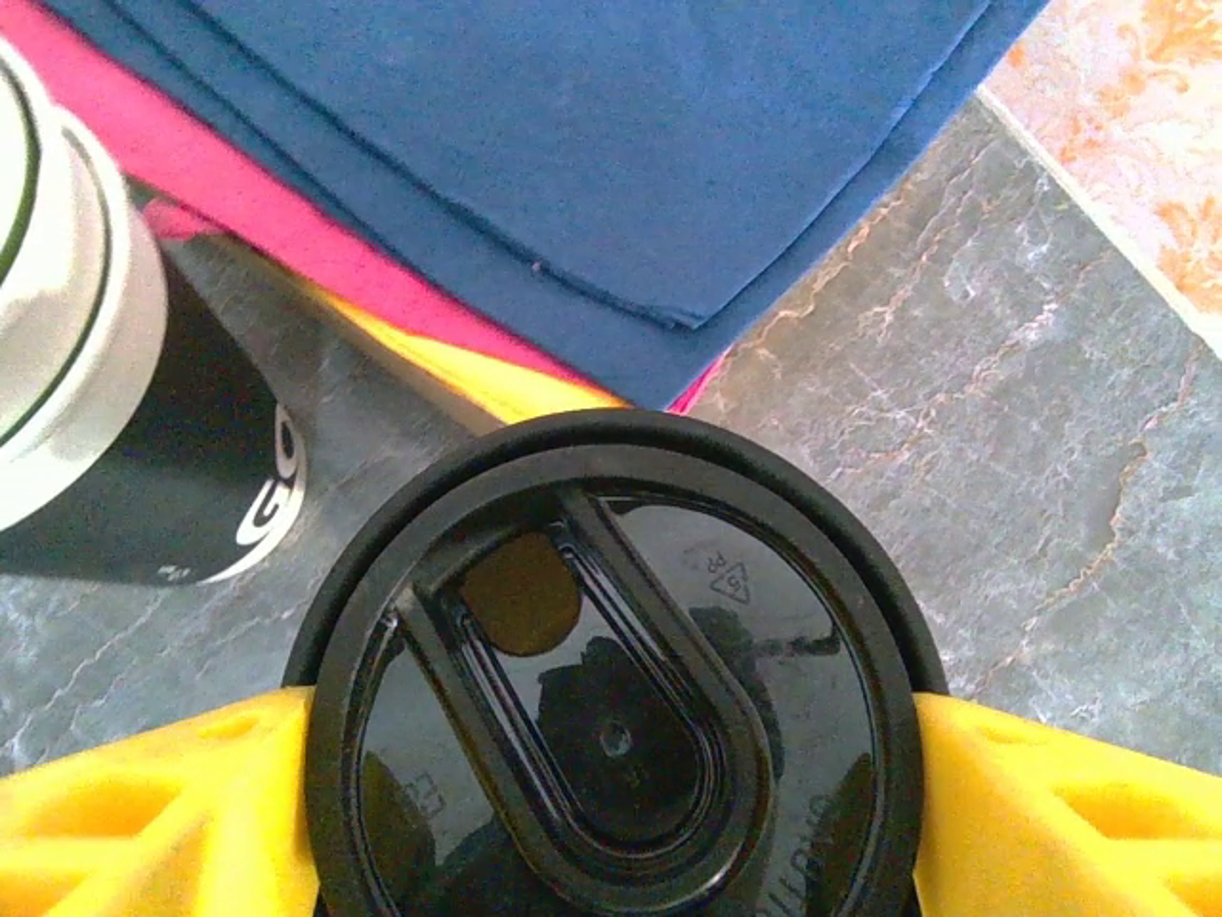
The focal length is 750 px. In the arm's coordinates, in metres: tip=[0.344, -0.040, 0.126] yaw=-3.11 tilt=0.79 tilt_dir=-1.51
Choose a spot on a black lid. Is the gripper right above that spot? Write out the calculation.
Black lid: pixel (608, 663)
Where the gripper would land: (621, 733)
Offset right in the picture: about -0.001 m
Offset up in the picture: about 0.008 m
Picture right, in the arm's axes = (cos(yaw), sin(yaw)) = (cos(-3.11), sin(-3.11)) = (-1.000, -0.032)
Picture up, in the arm's axes = (-sin(yaw), cos(yaw)) = (0.032, -1.000)
Move = offset right * picture right + offset up * picture up = -0.001 * (-1.000, -0.032) + 0.008 * (0.032, -1.000) = (0.001, -0.008) m
New position = tip + move = (0.344, -0.040) + (0.001, -0.008) = (0.345, -0.048) m
Length of the move = sqrt(0.001^2 + (-0.008)^2) = 0.008 m
Lined up (within 0.02 m)? 0.008 < 0.02, so yes
